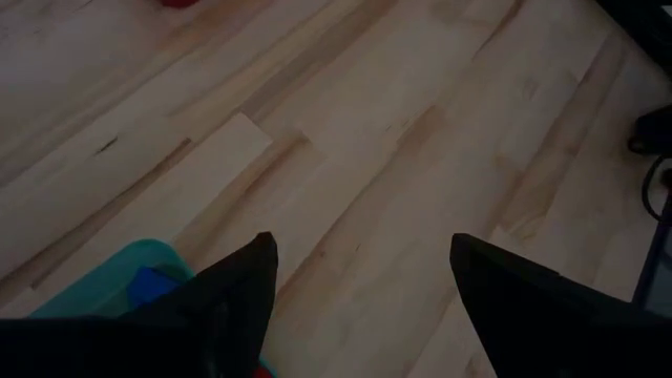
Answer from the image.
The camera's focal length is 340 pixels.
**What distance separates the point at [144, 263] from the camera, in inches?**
The camera is 9.1in from the point at [144, 263].

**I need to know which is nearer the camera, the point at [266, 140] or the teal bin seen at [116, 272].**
The teal bin seen at [116, 272], it seems.

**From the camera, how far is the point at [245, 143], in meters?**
The camera is 0.309m from the point at [245, 143].

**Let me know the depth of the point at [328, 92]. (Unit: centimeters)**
Close to 34.8cm.

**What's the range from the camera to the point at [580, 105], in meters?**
Around 0.462m.

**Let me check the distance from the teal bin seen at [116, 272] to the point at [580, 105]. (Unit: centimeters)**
About 56.1cm.

